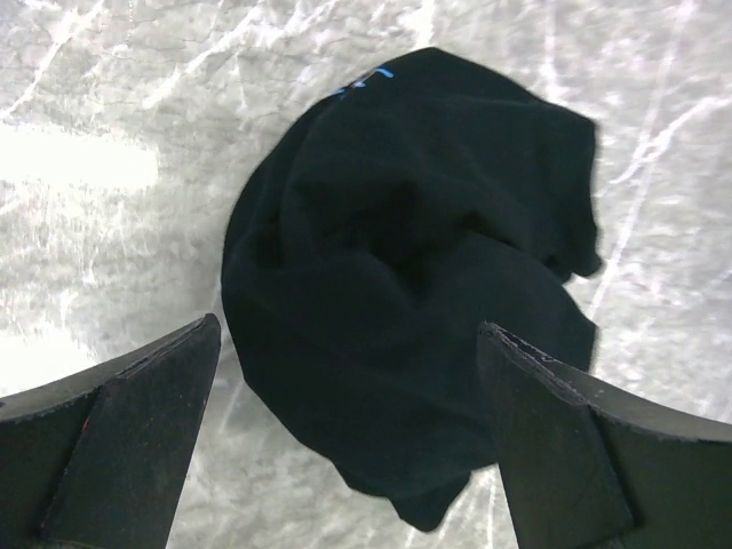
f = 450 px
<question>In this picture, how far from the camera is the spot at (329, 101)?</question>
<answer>~10.0 in</answer>
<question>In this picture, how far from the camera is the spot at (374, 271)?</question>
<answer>~6.8 in</answer>
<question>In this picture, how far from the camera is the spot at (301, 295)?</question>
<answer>~7.0 in</answer>
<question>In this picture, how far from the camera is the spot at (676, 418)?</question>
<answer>~3.0 in</answer>
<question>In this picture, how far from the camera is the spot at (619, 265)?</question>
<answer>~15.8 in</answer>
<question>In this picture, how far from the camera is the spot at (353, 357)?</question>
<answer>~7.6 in</answer>
